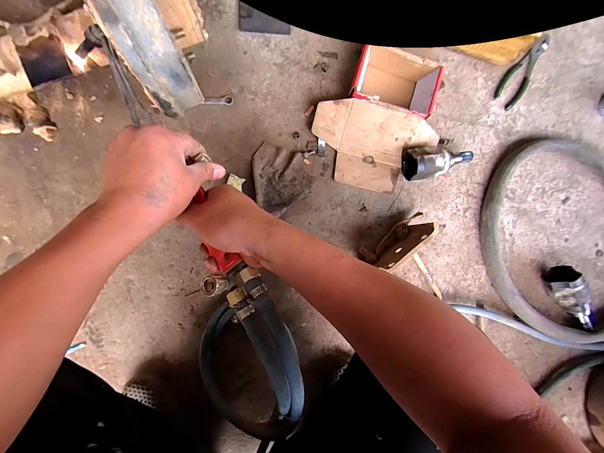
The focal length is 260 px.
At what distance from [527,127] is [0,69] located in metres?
1.077

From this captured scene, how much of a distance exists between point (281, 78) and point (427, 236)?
1.623 ft

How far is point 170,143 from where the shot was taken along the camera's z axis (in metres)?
0.251

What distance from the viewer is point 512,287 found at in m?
0.617

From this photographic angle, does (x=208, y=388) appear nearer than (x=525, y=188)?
Yes

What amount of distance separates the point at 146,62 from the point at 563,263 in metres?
0.980

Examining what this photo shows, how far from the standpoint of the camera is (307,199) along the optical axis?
63.4 centimetres

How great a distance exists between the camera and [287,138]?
0.637m

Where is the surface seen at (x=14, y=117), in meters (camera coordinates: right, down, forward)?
(-0.490, -0.186, 0.451)

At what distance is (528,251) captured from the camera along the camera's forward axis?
664 mm

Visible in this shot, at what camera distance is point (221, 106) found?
2.038 ft

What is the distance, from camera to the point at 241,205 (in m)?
0.269

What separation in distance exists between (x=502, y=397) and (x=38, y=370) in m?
0.342

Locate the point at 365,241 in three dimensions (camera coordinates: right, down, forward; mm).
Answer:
(152, 35, 633)

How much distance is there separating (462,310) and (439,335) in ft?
1.770

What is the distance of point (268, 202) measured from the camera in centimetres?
61.3

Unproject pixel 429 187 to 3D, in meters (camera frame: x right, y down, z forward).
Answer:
(0.316, -0.098, 0.659)

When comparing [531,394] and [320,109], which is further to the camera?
[320,109]

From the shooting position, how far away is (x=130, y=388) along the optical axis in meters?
0.533

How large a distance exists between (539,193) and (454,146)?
250 mm

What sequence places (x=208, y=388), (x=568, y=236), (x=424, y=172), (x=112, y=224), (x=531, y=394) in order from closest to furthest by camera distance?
(x=531, y=394) → (x=112, y=224) → (x=208, y=388) → (x=424, y=172) → (x=568, y=236)

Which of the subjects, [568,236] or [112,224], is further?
[568,236]

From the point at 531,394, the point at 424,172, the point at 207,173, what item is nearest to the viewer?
the point at 531,394
